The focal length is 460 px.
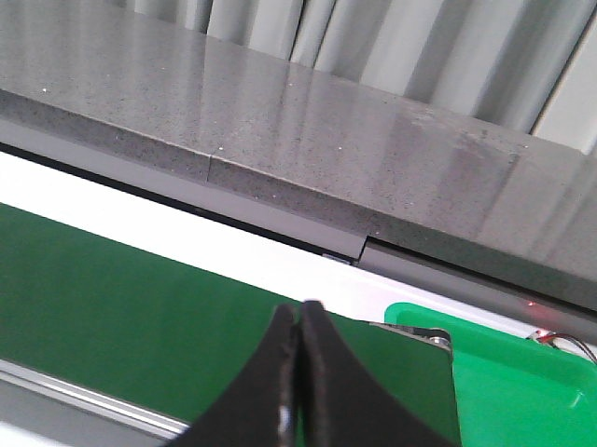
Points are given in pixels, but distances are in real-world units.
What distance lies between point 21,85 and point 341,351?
0.700 metres

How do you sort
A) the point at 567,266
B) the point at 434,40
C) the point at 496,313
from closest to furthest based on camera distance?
1. the point at 567,266
2. the point at 496,313
3. the point at 434,40

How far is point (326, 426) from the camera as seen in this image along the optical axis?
0.065 m

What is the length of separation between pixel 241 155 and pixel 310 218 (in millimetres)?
123

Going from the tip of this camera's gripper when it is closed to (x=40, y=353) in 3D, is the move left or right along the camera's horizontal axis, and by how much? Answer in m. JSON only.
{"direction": "left", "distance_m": 0.183}

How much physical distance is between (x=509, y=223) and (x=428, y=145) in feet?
0.782

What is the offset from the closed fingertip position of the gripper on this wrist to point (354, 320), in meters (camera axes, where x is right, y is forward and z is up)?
(0.048, 0.305, -0.067)

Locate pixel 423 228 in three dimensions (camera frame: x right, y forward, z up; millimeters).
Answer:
(148, 556, -18)

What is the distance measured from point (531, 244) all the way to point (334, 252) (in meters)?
0.248

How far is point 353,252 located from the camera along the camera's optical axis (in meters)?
0.602

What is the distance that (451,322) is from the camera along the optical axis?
50.9 centimetres

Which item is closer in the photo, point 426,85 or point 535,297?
point 535,297

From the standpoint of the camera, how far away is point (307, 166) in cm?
61.6

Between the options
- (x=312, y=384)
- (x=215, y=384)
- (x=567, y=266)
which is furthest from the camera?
(x=567, y=266)

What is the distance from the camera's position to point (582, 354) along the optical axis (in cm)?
55.4

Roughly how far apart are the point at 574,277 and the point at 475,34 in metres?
0.625

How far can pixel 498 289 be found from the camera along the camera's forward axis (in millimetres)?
579

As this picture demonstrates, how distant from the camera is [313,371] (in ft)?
0.271

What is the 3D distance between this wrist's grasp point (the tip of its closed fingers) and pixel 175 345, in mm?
266

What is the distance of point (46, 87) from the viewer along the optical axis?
2.110 feet

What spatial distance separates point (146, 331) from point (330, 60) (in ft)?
2.800

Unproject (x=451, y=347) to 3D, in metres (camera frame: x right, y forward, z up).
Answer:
(0.138, 0.425, -0.124)

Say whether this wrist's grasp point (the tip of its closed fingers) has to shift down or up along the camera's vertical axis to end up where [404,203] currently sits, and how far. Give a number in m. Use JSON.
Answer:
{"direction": "up", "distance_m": 0.045}

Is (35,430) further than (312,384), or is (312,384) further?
(35,430)

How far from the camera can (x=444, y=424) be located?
352 mm

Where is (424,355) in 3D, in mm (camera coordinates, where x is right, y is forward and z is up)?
(109, 407, -126)

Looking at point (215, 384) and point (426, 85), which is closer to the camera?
point (215, 384)
